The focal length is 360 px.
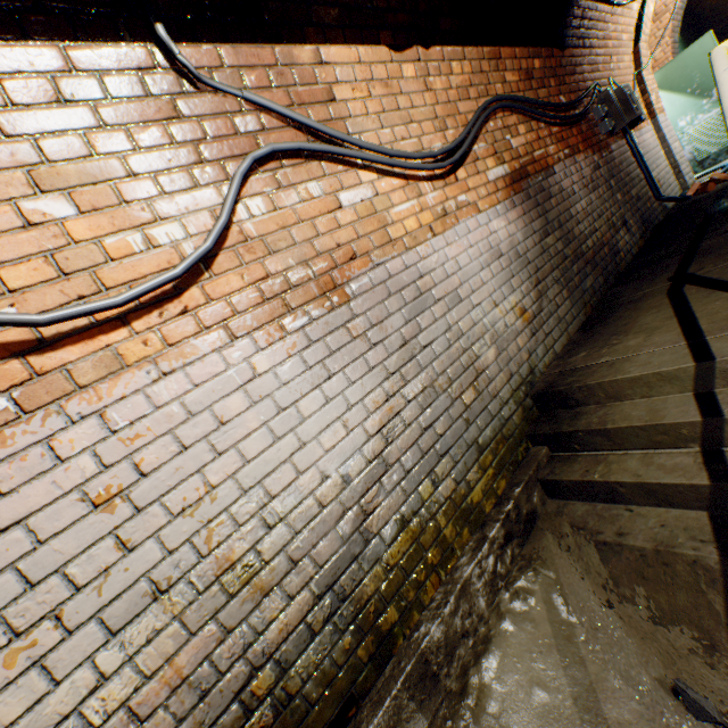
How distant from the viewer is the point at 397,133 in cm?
239

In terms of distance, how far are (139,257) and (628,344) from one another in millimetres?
2853

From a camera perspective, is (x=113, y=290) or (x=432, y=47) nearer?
(x=113, y=290)

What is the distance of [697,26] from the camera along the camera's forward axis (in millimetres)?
10484

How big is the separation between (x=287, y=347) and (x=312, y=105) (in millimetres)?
1369

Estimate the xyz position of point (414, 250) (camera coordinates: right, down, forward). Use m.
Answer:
(0.32, -0.72, 2.30)

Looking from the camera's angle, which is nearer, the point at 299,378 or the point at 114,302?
the point at 114,302

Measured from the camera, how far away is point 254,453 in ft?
4.96

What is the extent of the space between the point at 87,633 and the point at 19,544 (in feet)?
1.12

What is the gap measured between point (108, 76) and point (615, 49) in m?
7.08

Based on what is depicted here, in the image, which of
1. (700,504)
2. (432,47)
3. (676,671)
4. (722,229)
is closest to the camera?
(676,671)

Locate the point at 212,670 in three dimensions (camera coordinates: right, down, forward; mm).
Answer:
(-532, 1075, 1276)

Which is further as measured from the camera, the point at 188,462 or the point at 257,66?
the point at 257,66

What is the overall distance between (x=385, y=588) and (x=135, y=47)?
2526 mm

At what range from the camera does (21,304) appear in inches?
47.0

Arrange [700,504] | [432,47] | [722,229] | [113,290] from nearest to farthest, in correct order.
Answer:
[113,290] < [700,504] < [432,47] < [722,229]

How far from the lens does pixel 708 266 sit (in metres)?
2.86

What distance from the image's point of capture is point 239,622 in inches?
53.2

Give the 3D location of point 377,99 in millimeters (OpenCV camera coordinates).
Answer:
(82, -1667, 2295)

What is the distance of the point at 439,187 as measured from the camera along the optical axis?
101 inches

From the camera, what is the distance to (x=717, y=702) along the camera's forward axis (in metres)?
1.33

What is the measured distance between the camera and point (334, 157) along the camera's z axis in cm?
205

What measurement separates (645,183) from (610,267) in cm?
253
